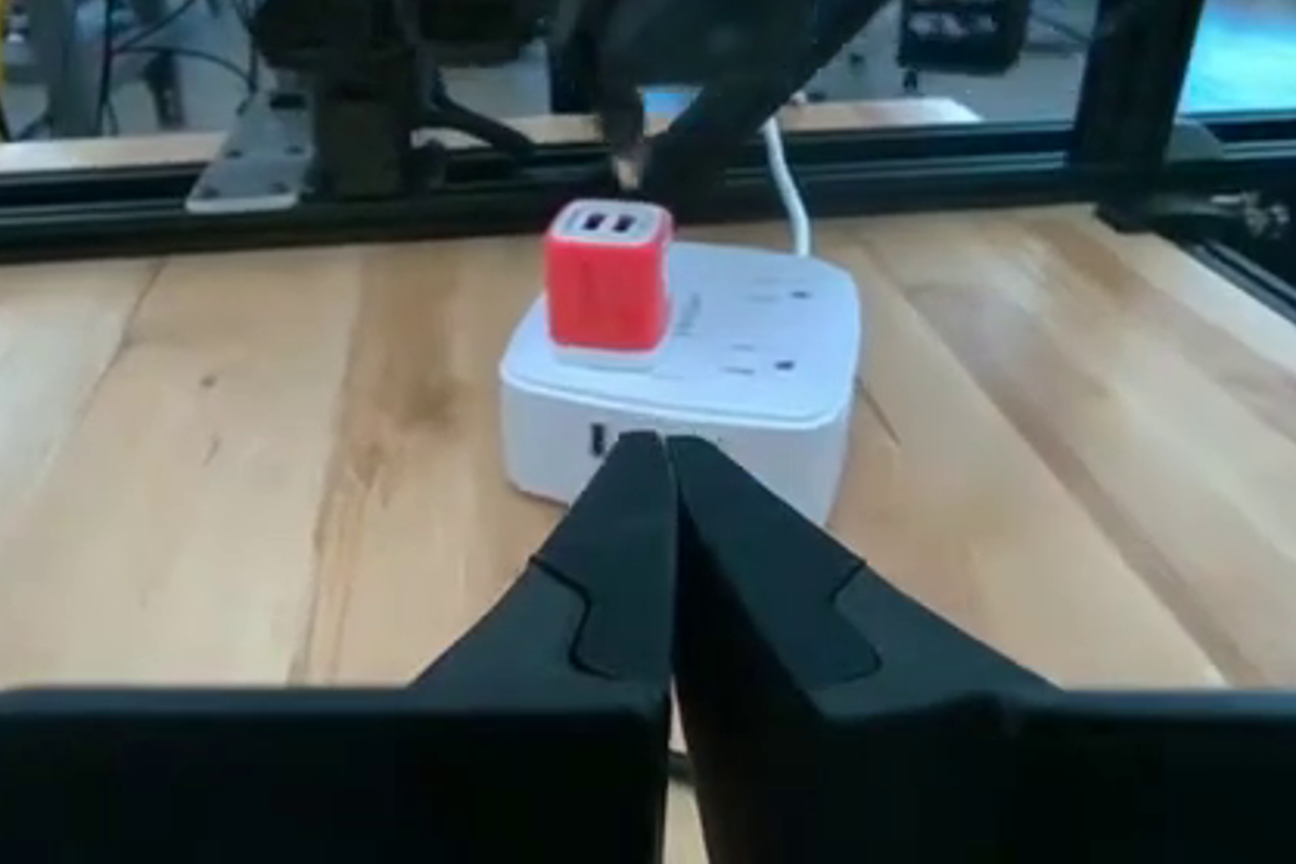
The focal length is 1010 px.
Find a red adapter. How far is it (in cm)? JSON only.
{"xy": [610, 278], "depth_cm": 27.3}
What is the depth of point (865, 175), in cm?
47.8
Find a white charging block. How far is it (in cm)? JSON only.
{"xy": [685, 377], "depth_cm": 27.4}
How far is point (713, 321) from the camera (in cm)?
29.7
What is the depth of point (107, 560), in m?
0.278
